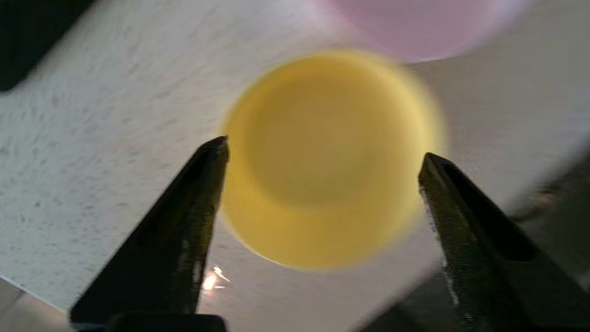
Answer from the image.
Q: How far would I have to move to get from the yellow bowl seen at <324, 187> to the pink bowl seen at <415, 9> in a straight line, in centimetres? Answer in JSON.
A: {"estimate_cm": 11.6}
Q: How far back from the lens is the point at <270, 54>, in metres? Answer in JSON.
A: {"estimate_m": 0.206}
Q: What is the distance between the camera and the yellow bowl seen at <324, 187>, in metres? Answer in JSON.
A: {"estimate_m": 0.234}
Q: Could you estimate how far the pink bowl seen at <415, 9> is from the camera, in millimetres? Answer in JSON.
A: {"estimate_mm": 187}
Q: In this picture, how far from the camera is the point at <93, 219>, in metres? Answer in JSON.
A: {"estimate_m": 0.225}
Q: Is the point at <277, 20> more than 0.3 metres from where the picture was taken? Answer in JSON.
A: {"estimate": false}
